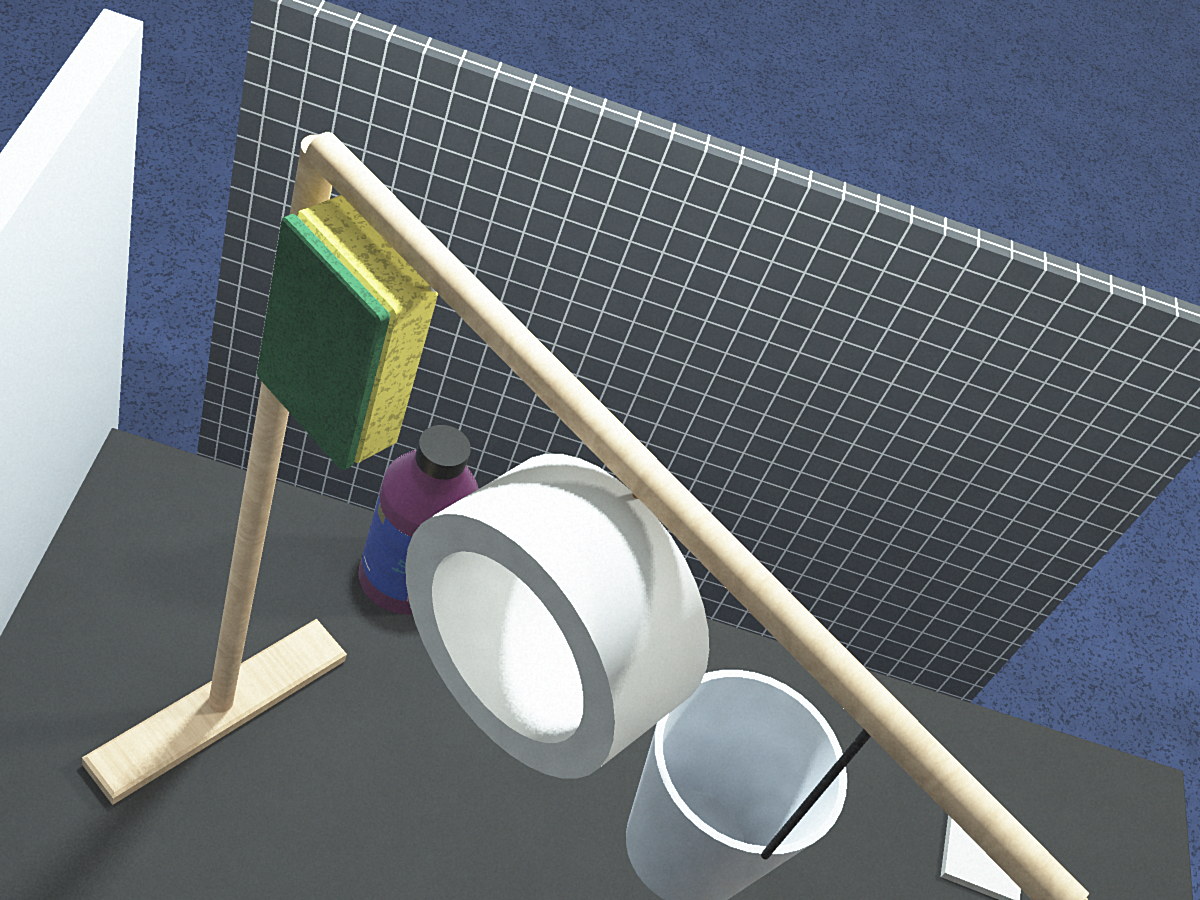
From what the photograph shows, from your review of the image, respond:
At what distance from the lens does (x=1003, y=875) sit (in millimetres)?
975

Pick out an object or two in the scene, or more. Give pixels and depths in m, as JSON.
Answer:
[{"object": "bottle", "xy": [410, 505], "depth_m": 0.907}]

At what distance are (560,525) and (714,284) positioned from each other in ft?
2.292

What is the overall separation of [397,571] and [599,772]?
6.82 inches

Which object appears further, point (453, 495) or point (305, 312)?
point (453, 495)

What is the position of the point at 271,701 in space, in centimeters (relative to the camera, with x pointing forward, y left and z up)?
(91.0, 19.1, -14.6)

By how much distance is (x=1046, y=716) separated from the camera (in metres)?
2.160

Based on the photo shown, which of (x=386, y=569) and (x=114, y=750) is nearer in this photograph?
(x=114, y=750)

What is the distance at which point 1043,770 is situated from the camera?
104.2 centimetres

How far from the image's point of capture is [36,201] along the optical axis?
2.323 ft

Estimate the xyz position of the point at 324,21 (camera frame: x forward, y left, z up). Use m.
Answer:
(1.081, 0.190, 0.296)

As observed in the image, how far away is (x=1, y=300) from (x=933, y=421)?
77.3cm

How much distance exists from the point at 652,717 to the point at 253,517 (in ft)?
0.943

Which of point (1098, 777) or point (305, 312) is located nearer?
point (305, 312)

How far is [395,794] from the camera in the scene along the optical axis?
2.969ft

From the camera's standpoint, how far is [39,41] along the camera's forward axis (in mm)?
2446

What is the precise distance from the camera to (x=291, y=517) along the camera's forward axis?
1.004 metres

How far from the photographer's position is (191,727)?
0.883m
